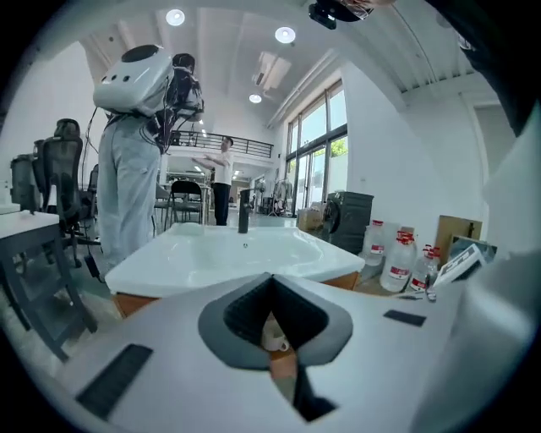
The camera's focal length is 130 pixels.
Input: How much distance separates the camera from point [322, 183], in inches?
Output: Approximately 135.7 inches.
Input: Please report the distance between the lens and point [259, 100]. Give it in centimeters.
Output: Approximately 414.6 centimeters.
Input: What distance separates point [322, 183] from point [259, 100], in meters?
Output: Approximately 4.257 meters.
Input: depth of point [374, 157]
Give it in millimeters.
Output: Approximately 1734 millimeters.
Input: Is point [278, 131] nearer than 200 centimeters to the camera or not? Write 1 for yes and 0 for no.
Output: 0
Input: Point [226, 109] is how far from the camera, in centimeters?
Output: Approximately 485.6 centimeters.
